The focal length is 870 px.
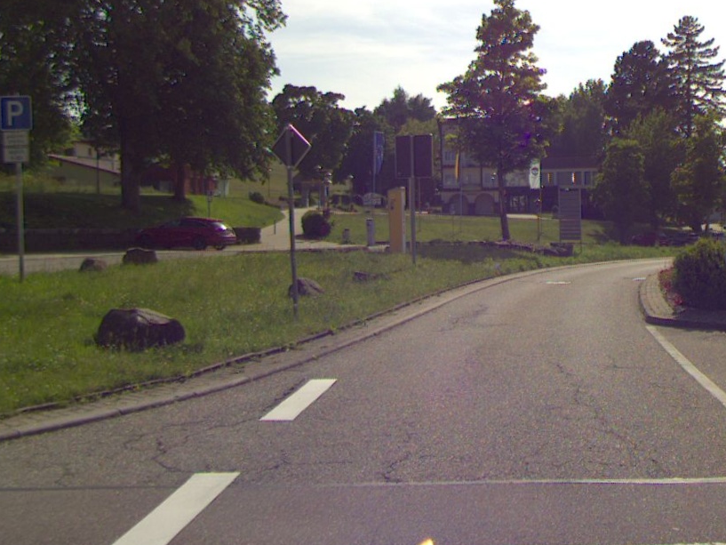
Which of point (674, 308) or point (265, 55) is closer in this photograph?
point (674, 308)

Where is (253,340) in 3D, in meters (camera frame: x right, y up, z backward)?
(-1.08, -0.67, -9.49)

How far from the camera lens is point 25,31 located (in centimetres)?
4685

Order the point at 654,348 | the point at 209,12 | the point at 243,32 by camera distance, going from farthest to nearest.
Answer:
the point at 243,32
the point at 209,12
the point at 654,348

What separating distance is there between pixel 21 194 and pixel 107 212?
366 centimetres

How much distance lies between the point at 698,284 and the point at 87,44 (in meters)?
35.1

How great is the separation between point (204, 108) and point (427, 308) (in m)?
36.1

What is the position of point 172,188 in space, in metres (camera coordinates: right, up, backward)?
(-12.19, 5.36, -60.19)

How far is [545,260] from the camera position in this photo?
91.9 ft

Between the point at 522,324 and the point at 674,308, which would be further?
the point at 674,308

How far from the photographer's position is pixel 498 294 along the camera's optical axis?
15.6 metres

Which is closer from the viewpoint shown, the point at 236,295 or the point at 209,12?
the point at 236,295

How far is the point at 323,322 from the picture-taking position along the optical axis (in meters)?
11.1

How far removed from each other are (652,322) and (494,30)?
2463 centimetres

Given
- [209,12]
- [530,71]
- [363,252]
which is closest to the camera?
[363,252]

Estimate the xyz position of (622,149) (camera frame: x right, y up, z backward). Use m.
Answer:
(23.27, 10.51, -75.50)

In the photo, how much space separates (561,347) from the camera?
363 inches

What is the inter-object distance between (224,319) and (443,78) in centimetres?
2571

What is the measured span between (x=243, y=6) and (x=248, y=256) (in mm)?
33112

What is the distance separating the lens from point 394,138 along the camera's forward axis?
70.7ft

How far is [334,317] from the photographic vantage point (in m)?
11.5

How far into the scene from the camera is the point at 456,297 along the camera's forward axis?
1494 cm

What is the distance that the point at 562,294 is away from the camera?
15.5 meters
